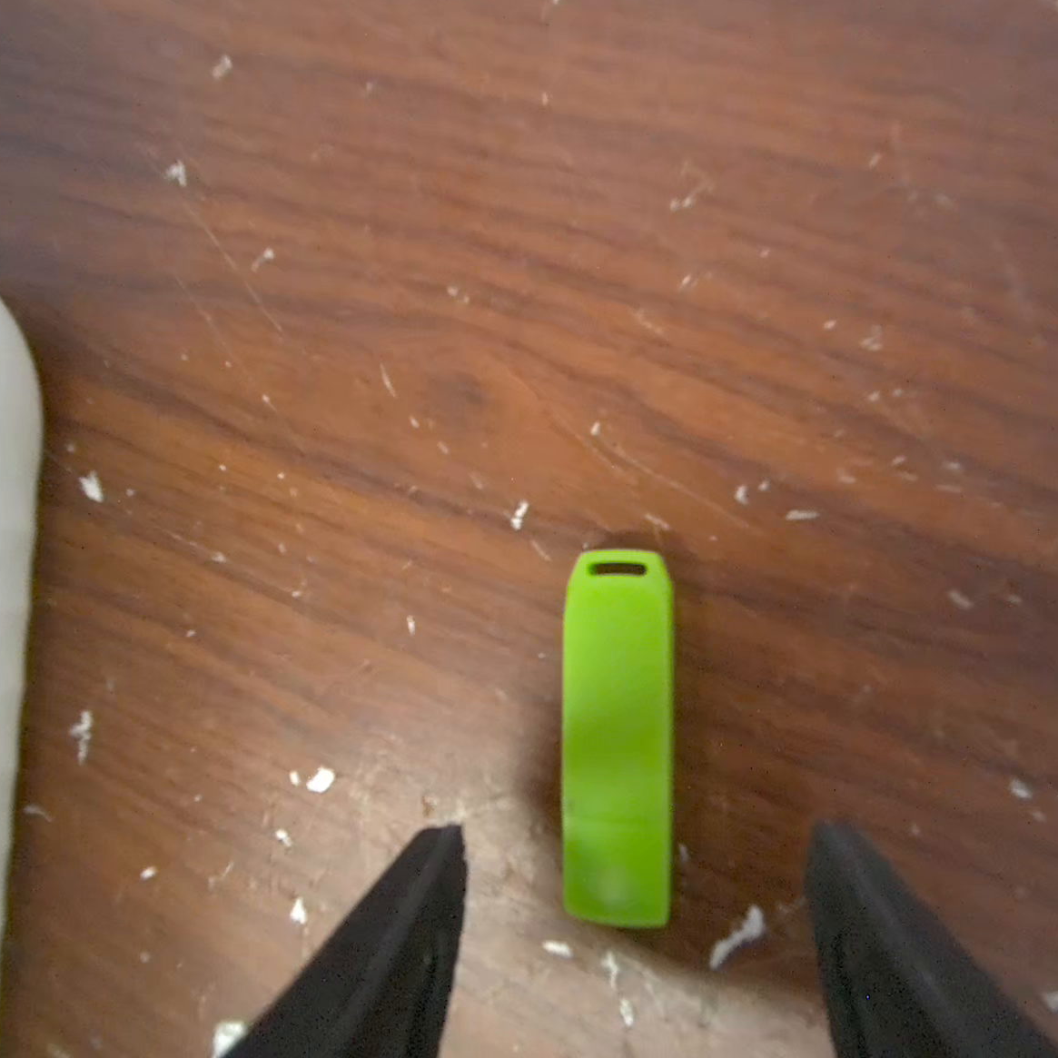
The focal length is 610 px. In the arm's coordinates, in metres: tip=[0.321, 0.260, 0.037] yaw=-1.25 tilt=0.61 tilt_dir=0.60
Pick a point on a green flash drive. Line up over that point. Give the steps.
Green flash drive: pixel (621, 590)
Spot straight below the gripper: (644, 851)
Error right in the image ≈ -0.004 m
Error up in the image ≈ 0.040 m
Image right, in the arm's axes = (cos(yaw), sin(yaw)) = (cos(-1.25), sin(-1.25)) = (0.315, -0.949)
Image up, in the arm's axes = (-sin(yaw), cos(yaw)) = (0.949, 0.315)
Move = error right × image right + error up × image up = -0.004 × (0.315, -0.949) + 0.040 × (0.949, 0.315) = (0.037, 0.016) m
Goal = tip + move = (0.321, 0.260) + (0.037, 0.016) = (0.358, 0.276) m
Length of the move = √(0.037² + 0.016²) = 0.040 m
Lined up already (within 0.02 m)? 0.040 ≥ 0.02, so no
